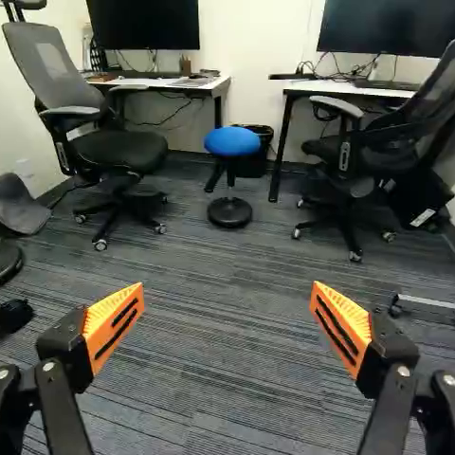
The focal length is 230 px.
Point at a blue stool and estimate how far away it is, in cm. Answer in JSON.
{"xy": [227, 142], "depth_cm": 119.0}
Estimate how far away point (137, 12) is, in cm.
148.7
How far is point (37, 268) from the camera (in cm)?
126.7
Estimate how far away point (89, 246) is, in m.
1.409
